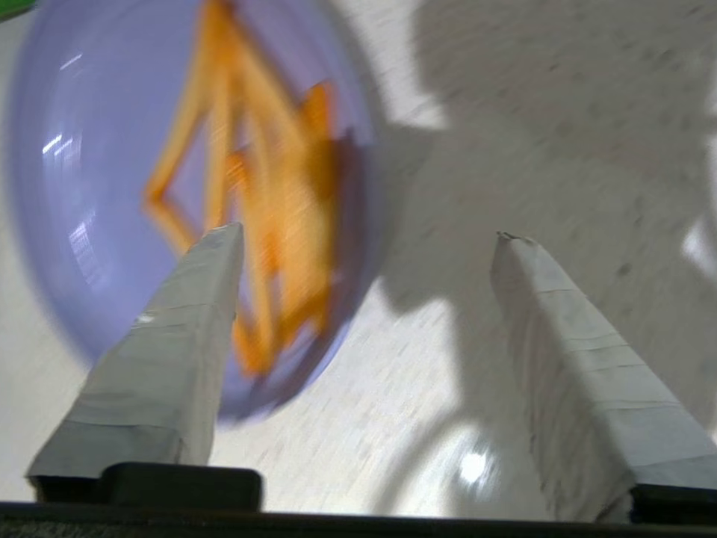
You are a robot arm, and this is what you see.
the surface at (253, 214) further than 500 mm from cam
Options: Yes | No
No

Does the surface at (710, 105) fall at a range of less than 200 mm from the camera?
Options: Yes | No
Yes

Please compare the surface at (42, 41) and the surface at (564, 67) and say which is nearer to the camera.
Options: the surface at (42, 41) | the surface at (564, 67)
the surface at (564, 67)

Compare the depth of the surface at (302, 96) and the surface at (693, 109); which is closer to the camera?
Options: the surface at (302, 96) | the surface at (693, 109)
the surface at (693, 109)

